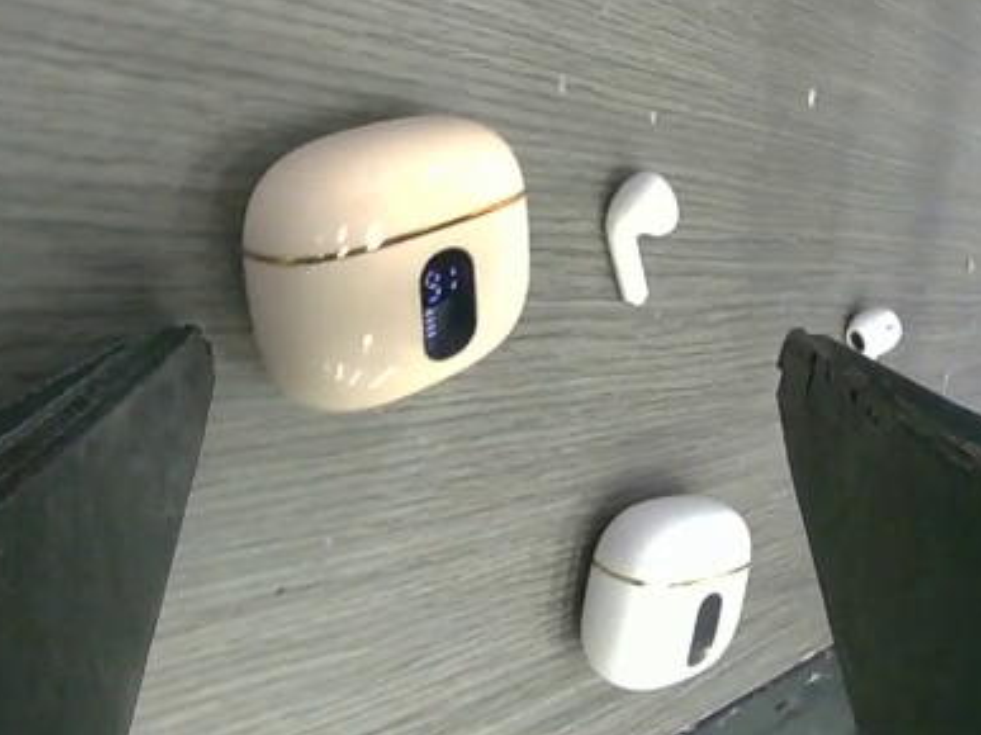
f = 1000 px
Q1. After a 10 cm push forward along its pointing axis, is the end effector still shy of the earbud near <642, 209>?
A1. No.

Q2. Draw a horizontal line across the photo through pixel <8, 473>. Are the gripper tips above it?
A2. Yes.

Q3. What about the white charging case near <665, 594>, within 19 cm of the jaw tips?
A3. Yes.

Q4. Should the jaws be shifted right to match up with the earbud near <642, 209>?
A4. Yes.

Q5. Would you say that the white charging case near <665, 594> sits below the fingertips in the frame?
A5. Yes.

